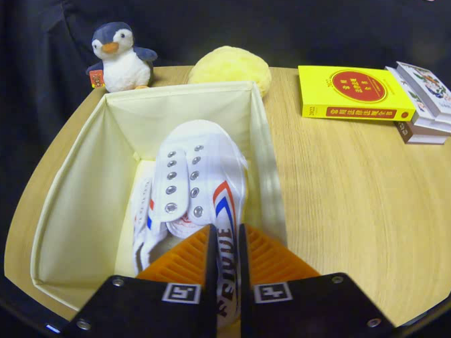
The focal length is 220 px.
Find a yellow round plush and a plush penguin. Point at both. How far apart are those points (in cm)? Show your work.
Yellow round plush: pixel (227, 64), depth ≈ 37.9 cm
Plush penguin: pixel (126, 59), depth ≈ 44.0 cm
Difference in the image plane ≈ 23.9 cm
Depth difference = 44.0 − 37.9 = 6.1 cm
Total distance = √(difference in the image plane² + depth difference²) = √(23.9² + 6.1²) = 24.7 cm
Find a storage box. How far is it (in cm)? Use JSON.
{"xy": [84, 231], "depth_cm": 18.1}
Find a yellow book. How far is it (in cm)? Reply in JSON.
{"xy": [346, 93], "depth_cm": 40.9}
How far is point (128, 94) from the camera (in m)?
0.253
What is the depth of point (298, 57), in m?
0.624
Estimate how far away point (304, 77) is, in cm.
47.4
